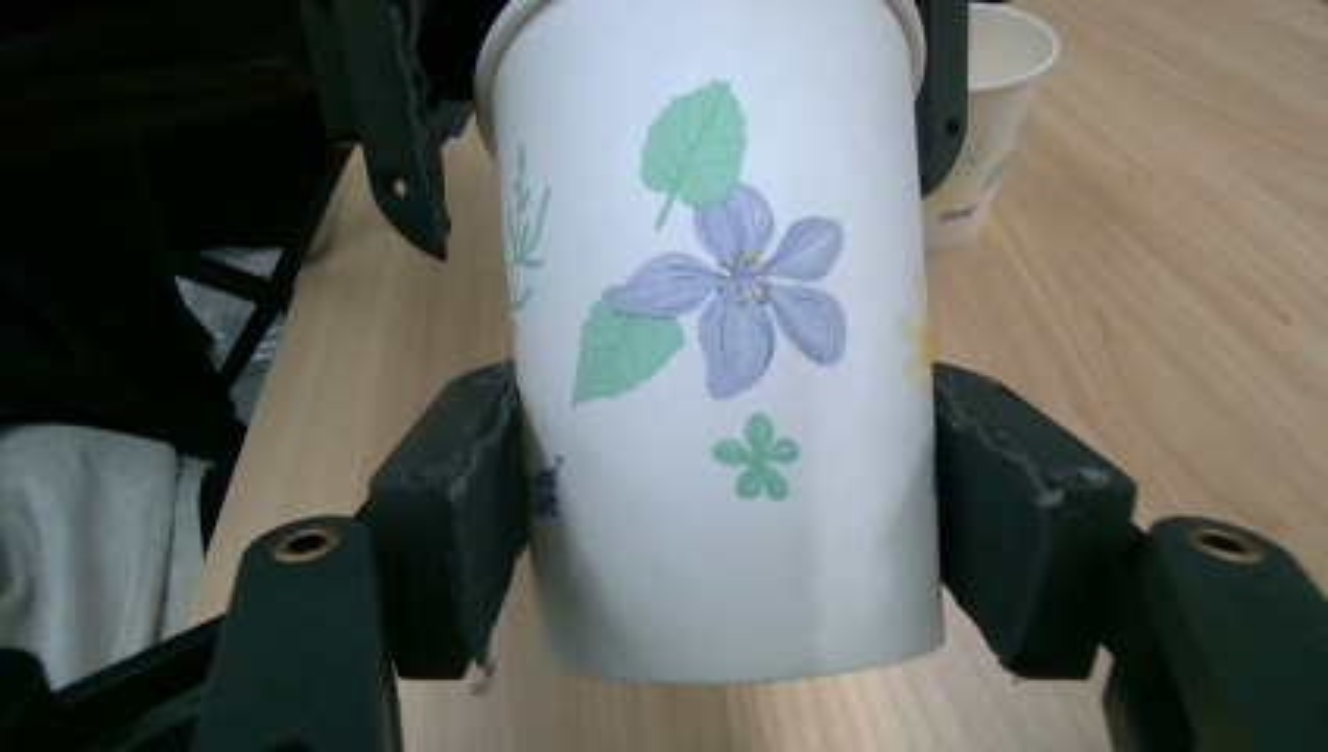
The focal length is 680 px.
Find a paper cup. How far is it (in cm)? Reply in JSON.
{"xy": [700, 120], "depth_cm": 7.7}
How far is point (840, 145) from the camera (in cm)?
7.9
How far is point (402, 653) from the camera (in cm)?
7.1
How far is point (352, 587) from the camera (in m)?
0.06
